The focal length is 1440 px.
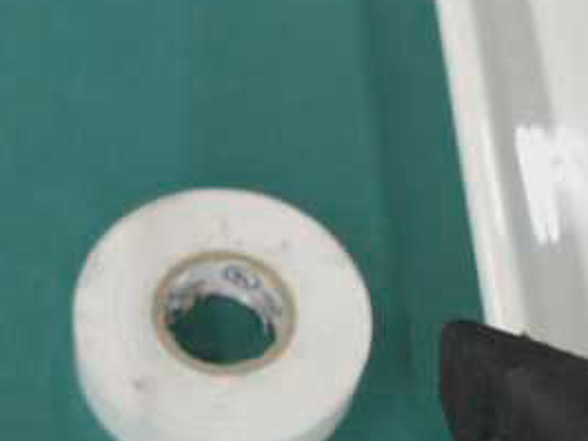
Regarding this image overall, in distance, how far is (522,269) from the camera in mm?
392

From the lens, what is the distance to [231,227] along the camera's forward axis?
14.60 inches

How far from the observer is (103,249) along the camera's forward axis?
0.362 meters

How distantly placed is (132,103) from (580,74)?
13.3cm

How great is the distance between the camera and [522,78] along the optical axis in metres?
0.429

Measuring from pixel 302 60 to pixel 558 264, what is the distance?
0.095m

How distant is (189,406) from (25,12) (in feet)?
0.467

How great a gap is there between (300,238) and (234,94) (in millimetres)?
61

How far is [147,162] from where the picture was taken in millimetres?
397

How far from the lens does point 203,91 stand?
1.354 ft

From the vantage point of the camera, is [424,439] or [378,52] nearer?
[424,439]

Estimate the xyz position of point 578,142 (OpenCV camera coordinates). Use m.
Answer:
(0.081, -0.022, 0.418)

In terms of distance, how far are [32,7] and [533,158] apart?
15.1 cm

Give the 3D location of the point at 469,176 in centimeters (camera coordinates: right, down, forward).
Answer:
(4.3, -1.1, 35.8)

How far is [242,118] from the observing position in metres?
0.409

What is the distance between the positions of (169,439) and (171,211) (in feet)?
0.208

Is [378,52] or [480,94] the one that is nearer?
[480,94]

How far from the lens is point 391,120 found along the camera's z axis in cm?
41.4

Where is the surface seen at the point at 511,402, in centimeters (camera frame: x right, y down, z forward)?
(1.9, 1.6, 12.8)

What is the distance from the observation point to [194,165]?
1.307 feet
